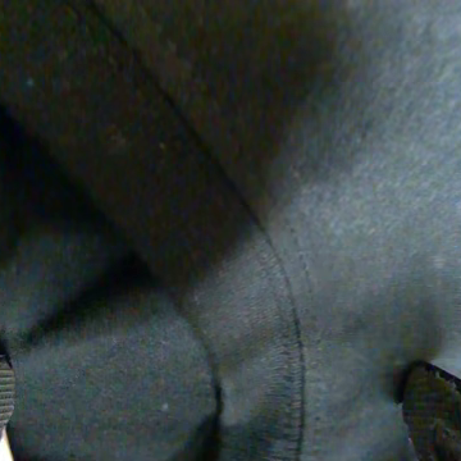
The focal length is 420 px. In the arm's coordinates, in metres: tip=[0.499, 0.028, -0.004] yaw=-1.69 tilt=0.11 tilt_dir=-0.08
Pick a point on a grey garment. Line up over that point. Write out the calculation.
Grey garment: at (375, 231)
Where the gripper would land: (206, 373)
Offset right in the picture ≈ 0.034 m
Offset up in the picture ≈ 0.036 m
Picture right, in the arm's axes = (cos(yaw), sin(yaw)) = (cos(-1.69), sin(-1.69)) = (-0.119, -0.993)
Picture up, in the arm's axes = (-sin(yaw), cos(yaw)) = (0.993, -0.119)
Move = offset right * picture right + offset up * picture up = 0.034 * (-0.119, -0.993) + 0.036 * (0.993, -0.119) = (0.032, -0.038) m
Goal = tip + move = (0.499, 0.028) + (0.032, -0.038) = (0.531, -0.010) m
Distance to move = sqrt(0.032^2 + (-0.038)^2) = 0.050 m
Lined up before the move (within 0.02 m)? 0.050 >= 0.02, so no
